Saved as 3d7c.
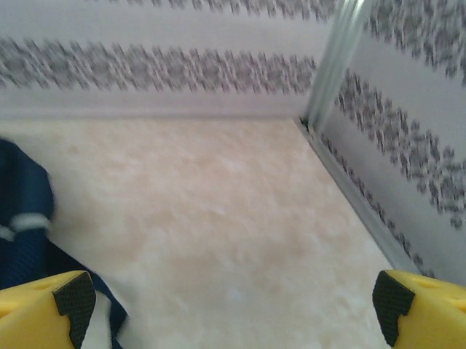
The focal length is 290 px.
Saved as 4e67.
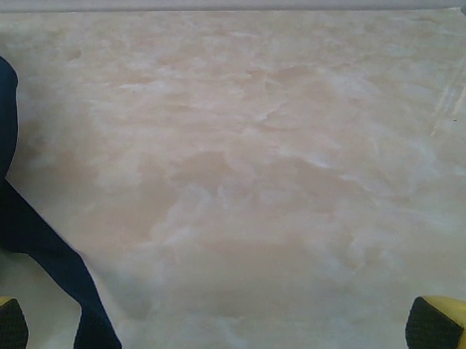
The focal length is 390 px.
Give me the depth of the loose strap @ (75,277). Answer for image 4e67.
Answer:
0.188 m.
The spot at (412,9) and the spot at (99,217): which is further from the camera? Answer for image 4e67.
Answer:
My answer is the spot at (412,9).
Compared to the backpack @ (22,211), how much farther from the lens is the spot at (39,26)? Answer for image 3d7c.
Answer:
The gap is 0.161 m.
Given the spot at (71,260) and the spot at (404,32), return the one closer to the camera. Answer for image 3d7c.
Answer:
Going with the spot at (71,260).
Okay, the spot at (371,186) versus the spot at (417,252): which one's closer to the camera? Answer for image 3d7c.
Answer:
Should be the spot at (417,252).
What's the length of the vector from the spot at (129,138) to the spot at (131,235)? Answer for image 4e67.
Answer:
Straight line: 0.079 m.
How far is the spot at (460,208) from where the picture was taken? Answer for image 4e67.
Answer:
The camera is 0.226 m from the spot at (460,208).
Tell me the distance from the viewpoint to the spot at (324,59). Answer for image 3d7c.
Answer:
0.522 m.
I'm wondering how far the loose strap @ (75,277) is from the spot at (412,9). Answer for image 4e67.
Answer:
It comes to 0.444 m.
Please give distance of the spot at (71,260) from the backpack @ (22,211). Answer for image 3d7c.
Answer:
That's roughly 0.067 m.
